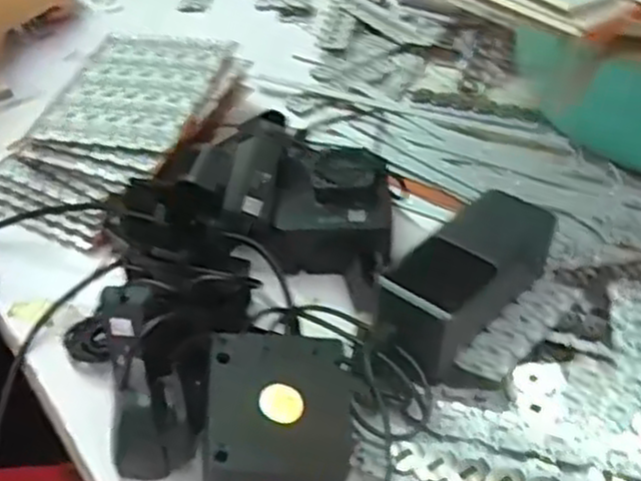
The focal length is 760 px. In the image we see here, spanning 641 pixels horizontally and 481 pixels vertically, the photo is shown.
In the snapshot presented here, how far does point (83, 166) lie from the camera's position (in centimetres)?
55.6

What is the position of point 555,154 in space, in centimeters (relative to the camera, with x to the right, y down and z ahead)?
(18.0, -6.6, 57.4)

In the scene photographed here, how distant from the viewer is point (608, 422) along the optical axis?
37.7cm

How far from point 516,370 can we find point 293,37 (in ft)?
1.452

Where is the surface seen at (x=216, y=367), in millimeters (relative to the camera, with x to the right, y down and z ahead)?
(-53, 65, 392)

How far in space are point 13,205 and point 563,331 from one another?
16.38 inches

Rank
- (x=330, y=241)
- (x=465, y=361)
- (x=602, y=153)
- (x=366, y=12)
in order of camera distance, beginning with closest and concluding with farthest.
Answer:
(x=465, y=361)
(x=330, y=241)
(x=602, y=153)
(x=366, y=12)

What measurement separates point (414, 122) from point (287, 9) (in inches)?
9.68

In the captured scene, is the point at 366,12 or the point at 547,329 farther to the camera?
the point at 366,12

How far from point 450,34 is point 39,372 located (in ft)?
1.485

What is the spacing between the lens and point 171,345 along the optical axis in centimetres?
44.0

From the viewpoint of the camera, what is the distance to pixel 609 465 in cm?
36.0

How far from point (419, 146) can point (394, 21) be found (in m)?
0.195

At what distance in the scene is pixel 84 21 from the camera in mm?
797

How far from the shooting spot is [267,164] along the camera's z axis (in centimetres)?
50.9

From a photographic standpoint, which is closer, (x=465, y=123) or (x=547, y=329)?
(x=547, y=329)

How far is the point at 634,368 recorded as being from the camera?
40.2 cm

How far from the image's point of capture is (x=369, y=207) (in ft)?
1.654

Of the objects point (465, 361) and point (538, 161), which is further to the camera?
point (538, 161)

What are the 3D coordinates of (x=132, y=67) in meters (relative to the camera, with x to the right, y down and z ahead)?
(-0.150, -0.139, 0.618)

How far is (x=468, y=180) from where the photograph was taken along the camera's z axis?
0.550 m

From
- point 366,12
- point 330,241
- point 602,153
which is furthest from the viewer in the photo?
point 366,12

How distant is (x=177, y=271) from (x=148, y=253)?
0.068ft
